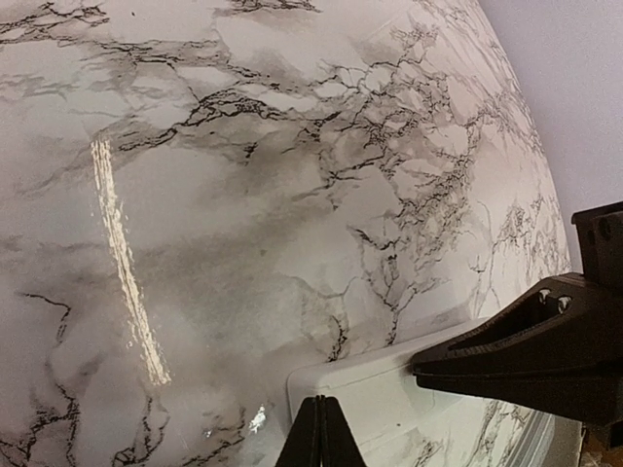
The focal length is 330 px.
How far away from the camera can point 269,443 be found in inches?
4.00

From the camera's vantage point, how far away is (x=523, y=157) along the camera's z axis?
1.233 ft

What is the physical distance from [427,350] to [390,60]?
184 millimetres

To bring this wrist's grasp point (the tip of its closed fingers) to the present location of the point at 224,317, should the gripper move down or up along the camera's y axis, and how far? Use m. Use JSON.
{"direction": "up", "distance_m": 0.028}

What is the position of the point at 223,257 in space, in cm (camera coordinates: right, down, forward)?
(-3.1, 0.6, 10.6)

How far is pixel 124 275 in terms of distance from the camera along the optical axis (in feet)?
0.277

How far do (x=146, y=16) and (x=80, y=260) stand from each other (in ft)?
0.319

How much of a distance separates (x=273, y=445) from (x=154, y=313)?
63 mm

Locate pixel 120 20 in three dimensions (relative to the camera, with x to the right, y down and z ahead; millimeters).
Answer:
(-76, -84, 91)

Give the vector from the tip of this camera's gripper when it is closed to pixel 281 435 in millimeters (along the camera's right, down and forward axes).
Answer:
(-14, 18, 12)

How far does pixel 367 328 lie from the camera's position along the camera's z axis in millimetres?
140

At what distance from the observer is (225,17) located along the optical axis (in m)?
0.121

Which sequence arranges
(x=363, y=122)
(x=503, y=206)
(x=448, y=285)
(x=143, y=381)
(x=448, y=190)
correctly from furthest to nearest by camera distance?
1. (x=503, y=206)
2. (x=448, y=190)
3. (x=448, y=285)
4. (x=363, y=122)
5. (x=143, y=381)

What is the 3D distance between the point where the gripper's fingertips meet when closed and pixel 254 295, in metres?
0.045

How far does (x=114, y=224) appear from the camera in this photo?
0.085 m

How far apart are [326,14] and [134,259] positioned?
0.568 ft

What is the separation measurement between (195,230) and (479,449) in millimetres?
246

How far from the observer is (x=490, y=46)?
0.428 metres

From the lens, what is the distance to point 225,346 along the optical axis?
10.0cm

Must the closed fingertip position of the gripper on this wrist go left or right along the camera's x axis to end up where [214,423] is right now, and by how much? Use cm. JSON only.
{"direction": "left", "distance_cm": 3.5}

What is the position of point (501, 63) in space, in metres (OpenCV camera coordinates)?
(0.317, -0.304, 0.449)

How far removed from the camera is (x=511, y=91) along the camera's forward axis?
43.4cm

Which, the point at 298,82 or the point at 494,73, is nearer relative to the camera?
the point at 298,82

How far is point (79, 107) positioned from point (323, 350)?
12.4cm

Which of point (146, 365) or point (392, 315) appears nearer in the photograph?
point (146, 365)

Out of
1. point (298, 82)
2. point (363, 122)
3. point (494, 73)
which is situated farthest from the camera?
point (494, 73)
